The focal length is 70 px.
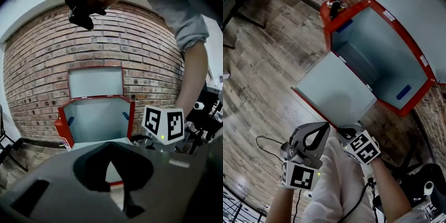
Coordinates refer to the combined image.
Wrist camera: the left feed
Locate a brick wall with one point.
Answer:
(32, 65)

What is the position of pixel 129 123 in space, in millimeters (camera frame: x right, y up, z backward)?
(94, -60, -335)

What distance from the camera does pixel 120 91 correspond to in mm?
452

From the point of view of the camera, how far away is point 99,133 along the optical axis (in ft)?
1.766

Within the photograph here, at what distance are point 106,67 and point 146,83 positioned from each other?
13.94 inches

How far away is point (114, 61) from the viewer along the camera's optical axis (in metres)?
0.390

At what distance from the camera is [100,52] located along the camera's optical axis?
346 millimetres

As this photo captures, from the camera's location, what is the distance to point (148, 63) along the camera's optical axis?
0.433m

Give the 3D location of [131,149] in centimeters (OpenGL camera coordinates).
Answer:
(2.6, -5.0, -7.8)

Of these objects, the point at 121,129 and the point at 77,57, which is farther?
the point at 121,129

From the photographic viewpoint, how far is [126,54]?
1.247 feet

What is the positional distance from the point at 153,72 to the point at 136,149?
650 mm

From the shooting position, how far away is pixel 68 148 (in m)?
0.382

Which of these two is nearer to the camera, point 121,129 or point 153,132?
point 153,132

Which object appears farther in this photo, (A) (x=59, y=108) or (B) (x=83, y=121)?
(B) (x=83, y=121)

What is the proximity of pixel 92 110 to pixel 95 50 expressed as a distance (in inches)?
16.73

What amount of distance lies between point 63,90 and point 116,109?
416 millimetres

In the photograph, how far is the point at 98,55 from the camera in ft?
1.154

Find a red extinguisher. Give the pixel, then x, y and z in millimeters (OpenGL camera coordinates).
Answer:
(59, 126), at (-306, -89, -322)
